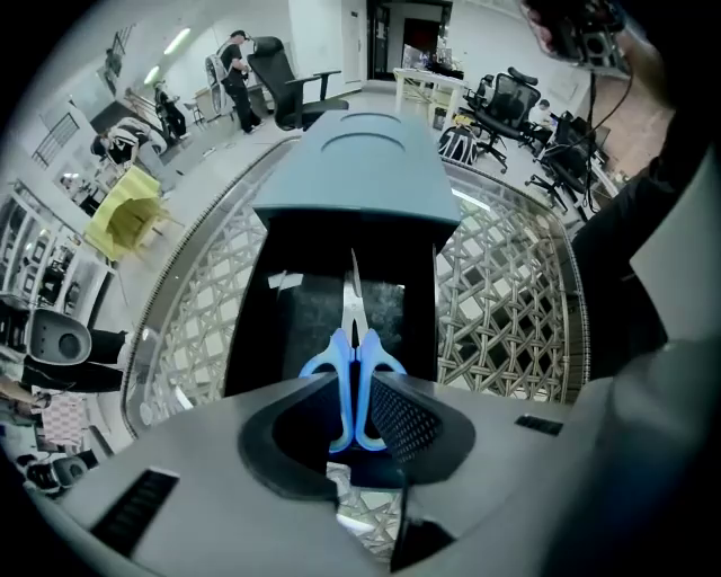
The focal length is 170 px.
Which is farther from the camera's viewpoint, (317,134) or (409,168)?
(317,134)

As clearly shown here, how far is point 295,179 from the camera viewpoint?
11.7 cm

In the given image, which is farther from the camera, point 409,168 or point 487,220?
point 487,220

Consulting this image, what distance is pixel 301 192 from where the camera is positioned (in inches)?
4.35

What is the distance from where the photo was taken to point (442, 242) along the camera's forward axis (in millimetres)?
115

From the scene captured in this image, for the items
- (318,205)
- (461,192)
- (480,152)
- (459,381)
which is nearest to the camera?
(318,205)

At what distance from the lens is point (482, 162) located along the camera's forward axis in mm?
1362

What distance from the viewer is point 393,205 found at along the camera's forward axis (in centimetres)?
10.3

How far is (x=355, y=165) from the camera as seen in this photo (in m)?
0.122

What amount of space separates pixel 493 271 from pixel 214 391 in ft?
1.139

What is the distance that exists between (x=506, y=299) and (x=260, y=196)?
0.266 metres

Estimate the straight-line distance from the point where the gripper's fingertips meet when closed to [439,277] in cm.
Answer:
12.1

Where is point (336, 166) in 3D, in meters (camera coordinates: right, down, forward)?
(-0.018, -0.101, 0.123)

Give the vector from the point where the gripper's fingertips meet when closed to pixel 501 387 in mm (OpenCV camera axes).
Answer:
(141, 49, 19)

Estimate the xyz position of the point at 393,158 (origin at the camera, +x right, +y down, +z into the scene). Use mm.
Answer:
(32, -115, 127)

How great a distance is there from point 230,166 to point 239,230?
2.335 meters

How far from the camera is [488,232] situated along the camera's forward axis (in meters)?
0.194

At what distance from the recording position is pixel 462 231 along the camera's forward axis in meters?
0.195

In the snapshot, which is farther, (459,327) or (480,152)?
(480,152)

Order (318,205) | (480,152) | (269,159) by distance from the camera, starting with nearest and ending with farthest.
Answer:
(318,205) → (269,159) → (480,152)

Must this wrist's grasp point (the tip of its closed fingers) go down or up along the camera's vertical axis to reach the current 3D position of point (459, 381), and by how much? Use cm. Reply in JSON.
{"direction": "down", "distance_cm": 3.6}

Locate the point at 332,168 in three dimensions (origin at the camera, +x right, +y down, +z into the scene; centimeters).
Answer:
(-2.0, -9.8, 12.1)

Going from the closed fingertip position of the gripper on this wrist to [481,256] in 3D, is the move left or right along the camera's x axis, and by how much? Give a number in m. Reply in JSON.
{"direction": "right", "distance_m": 0.146}

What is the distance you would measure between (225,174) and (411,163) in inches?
92.66

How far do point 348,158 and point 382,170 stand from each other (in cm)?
3.5

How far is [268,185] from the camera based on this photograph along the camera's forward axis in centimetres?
11.7

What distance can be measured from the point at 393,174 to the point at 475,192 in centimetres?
20.8
